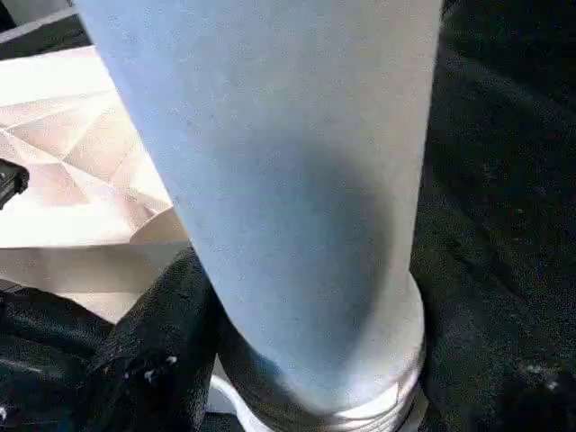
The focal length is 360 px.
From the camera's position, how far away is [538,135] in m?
0.232

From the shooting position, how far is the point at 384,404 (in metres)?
0.083

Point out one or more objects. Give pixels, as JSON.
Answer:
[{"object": "upright leg", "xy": [288, 180]}]

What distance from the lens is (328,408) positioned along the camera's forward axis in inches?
3.24
